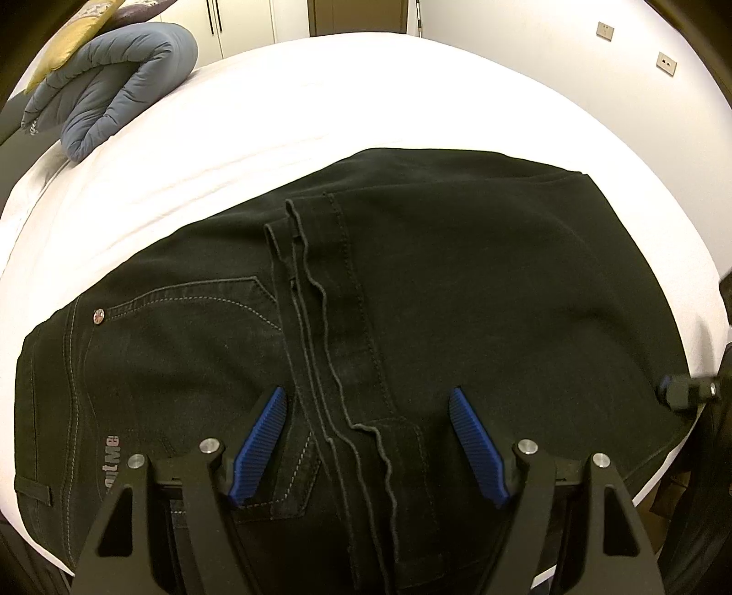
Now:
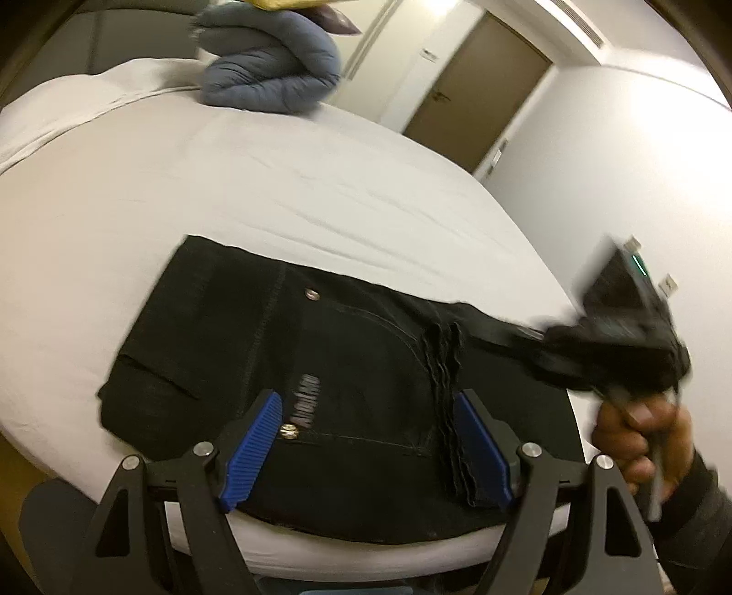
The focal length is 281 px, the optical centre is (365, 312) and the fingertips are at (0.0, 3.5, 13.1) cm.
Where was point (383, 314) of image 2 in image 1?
[182, 277]
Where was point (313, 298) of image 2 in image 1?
[98, 321]
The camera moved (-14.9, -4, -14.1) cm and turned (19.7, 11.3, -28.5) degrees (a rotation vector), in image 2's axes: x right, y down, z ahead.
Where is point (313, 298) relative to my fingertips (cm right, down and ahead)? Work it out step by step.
In image 1: (98, 321)
Lens distortion: too large to triangulate
Estimated depth ≈ 24.5 cm
Right of the camera = (x - centre x) × depth / focal length = (313 - 365) × 24.5 / 281 = -4.5 cm
Down from the camera = (y - centre y) × depth / focal length = (298 - 312) × 24.5 / 281 = -1.2 cm
Offset = (right, down, depth) - fingertips = (-4.5, -1.2, 24.5) - (0.0, 3.5, 13.1) = (-4.5, -4.7, 11.4) cm
Is that point where the fingertips would close? no
